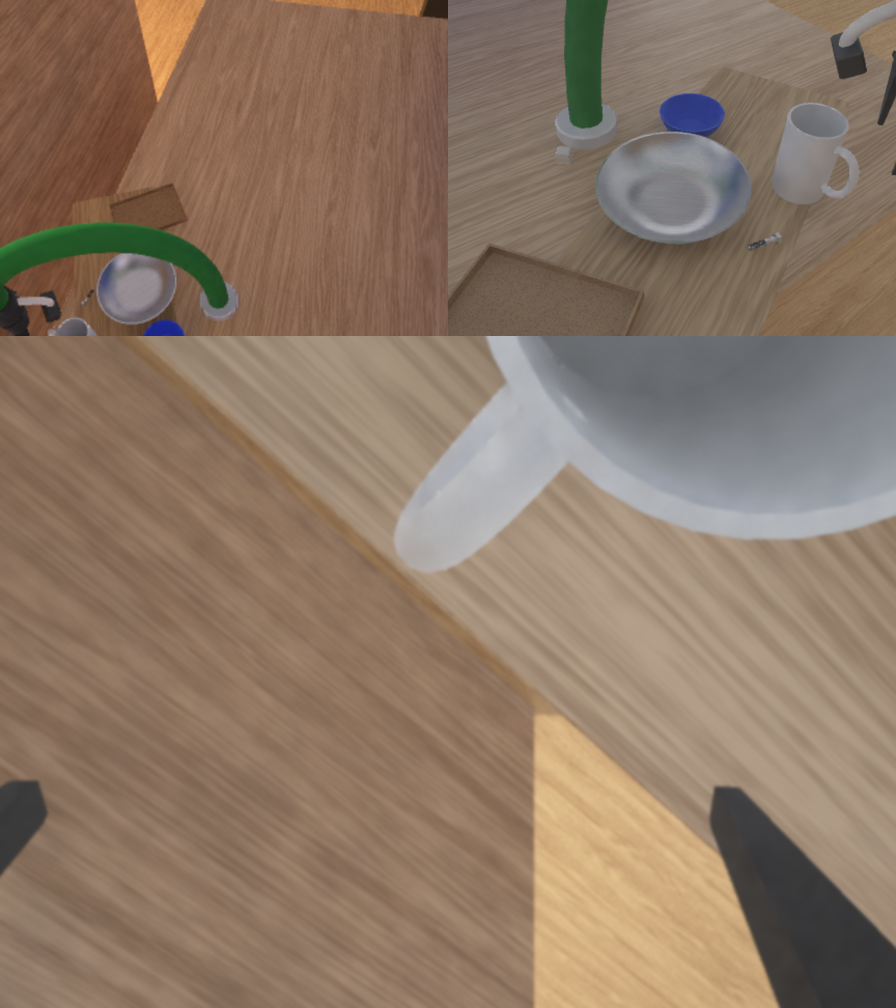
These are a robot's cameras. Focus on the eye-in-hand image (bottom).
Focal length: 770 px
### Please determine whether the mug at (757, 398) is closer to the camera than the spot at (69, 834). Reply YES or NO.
YES

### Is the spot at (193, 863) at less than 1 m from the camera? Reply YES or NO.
YES

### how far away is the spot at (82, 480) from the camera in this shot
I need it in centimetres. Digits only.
75.7

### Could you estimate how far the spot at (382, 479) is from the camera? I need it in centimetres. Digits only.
20.1

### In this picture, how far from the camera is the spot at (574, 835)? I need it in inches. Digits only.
51.3

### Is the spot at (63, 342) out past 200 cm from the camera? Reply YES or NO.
NO

